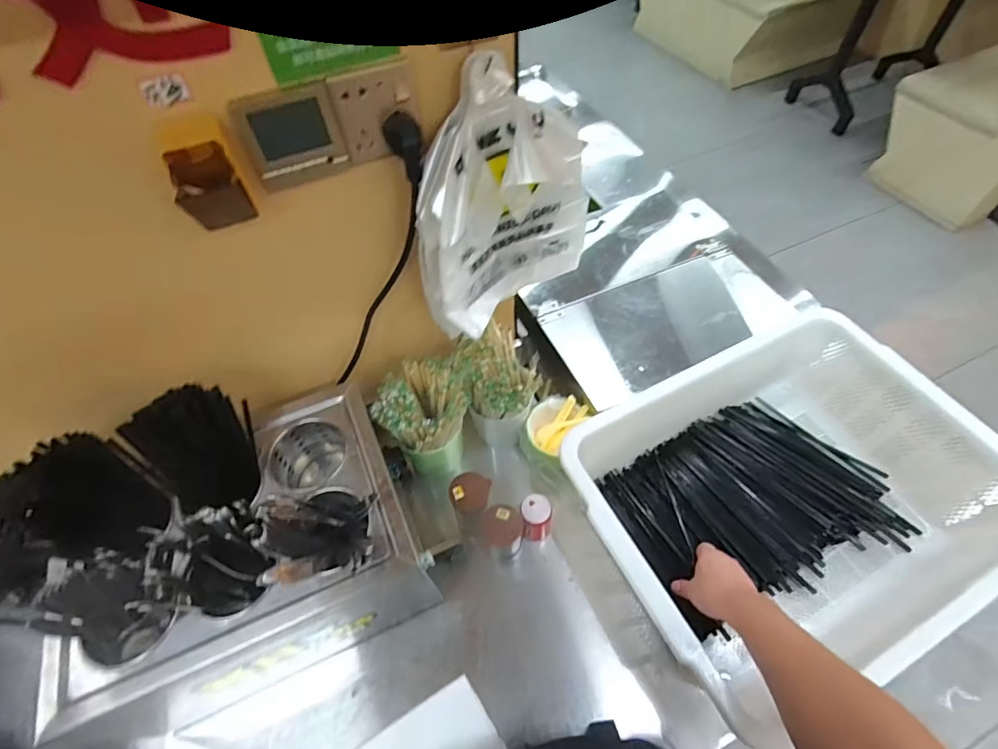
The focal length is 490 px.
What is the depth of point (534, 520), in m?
0.726
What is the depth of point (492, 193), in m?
0.576
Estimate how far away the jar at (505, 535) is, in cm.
73.2
